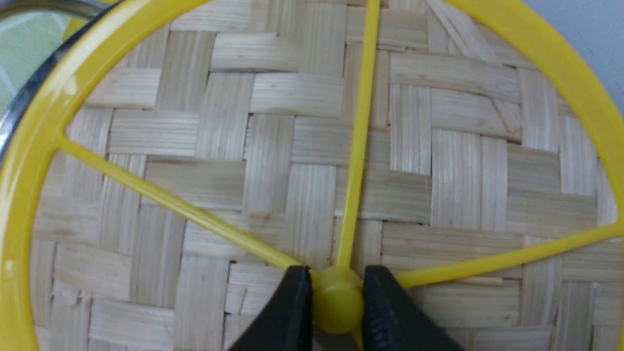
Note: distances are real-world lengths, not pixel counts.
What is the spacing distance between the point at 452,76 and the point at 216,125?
0.211 ft

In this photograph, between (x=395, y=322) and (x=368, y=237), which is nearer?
(x=395, y=322)

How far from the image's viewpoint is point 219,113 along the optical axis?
0.390ft

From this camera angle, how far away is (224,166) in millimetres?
118

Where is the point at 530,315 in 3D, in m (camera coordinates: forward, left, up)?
(0.114, -0.053, -0.034)

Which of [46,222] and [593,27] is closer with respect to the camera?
[46,222]

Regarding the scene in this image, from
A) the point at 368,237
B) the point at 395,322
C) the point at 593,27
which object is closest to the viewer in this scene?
the point at 395,322

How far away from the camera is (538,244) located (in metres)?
0.116

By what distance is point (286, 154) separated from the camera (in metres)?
0.119

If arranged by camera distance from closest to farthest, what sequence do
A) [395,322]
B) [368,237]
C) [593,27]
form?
[395,322] < [368,237] < [593,27]

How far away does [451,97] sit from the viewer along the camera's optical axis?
0.118m

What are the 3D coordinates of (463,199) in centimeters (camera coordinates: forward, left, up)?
(11.6, -3.7, -0.4)

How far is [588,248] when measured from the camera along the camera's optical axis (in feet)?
0.385

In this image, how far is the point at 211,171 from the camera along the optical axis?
11.7 cm

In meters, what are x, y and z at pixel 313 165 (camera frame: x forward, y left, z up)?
(0.118, 0.002, 0.005)

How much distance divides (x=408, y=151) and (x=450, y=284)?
3.6 cm

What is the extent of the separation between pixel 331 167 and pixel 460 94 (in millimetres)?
39

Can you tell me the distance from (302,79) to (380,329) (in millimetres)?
66

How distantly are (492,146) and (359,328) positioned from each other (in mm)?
59

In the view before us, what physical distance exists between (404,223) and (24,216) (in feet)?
0.335

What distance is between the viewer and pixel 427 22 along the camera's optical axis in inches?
4.68

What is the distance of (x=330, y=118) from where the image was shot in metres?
0.118

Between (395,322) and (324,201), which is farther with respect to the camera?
(324,201)
